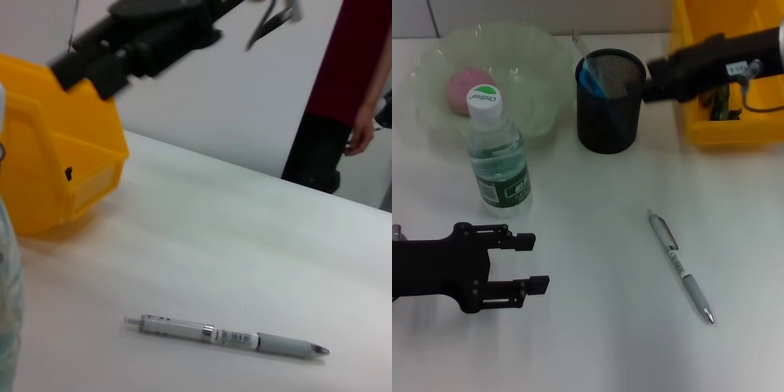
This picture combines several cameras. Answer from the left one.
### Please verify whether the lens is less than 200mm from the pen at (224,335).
no

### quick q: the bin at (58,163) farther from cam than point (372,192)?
no

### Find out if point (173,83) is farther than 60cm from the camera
yes

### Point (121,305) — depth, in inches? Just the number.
14.3

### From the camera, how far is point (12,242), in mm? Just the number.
146

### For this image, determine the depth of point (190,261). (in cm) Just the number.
45.5

